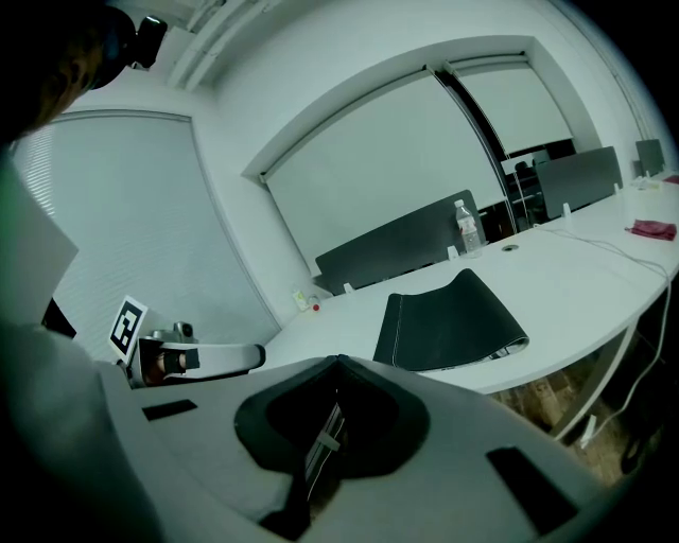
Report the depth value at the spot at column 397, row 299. 495 millimeters
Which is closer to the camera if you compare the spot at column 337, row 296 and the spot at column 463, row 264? the spot at column 463, row 264
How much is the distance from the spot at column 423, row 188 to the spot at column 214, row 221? 1108 millimeters
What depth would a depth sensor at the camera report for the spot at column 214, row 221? 709 millimeters
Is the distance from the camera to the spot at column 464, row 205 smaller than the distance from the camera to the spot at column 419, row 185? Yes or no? yes
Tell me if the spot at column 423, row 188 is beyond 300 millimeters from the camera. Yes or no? yes
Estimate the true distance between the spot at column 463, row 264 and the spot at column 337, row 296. 627 millimeters
